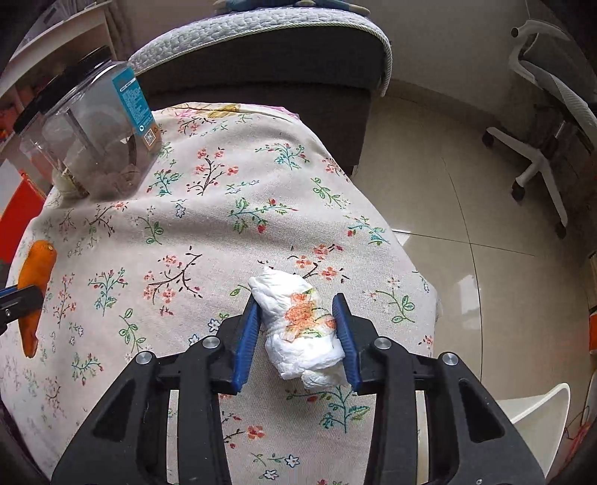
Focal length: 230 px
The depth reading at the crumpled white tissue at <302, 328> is 95 millimeters.
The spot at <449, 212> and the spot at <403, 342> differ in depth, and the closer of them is the spot at <403, 342>.
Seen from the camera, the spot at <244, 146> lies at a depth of 213 millimeters.
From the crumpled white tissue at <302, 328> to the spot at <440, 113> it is 1133 millimeters.
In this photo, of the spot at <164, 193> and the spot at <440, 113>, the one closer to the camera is the spot at <164, 193>.
